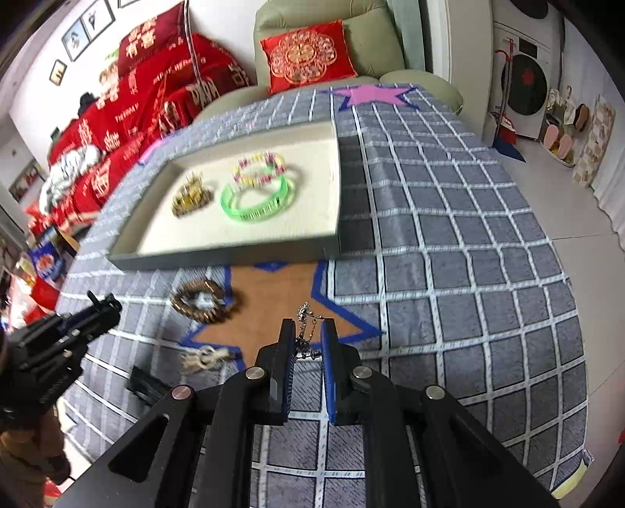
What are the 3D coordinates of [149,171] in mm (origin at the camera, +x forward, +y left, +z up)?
(427, 353, 215)

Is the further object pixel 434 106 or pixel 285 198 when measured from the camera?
pixel 434 106

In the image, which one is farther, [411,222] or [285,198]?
[285,198]

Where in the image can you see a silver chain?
(304, 312)

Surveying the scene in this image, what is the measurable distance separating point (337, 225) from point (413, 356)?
107 millimetres

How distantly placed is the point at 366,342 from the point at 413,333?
0.109 feet

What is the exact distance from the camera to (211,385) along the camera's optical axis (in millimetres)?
160

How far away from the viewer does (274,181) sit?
27.1 centimetres

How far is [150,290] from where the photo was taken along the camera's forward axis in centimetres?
22.7

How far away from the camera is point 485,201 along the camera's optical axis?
198 mm

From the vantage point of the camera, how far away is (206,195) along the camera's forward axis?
279 mm

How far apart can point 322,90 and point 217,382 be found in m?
0.589

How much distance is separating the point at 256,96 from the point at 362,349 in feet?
3.500

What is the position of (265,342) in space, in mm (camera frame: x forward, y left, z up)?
(172, 31, -57)

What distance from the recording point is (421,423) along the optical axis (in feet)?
0.182

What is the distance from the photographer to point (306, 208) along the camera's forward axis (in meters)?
0.235

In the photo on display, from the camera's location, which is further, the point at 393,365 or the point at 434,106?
the point at 434,106

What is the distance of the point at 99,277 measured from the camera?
270mm
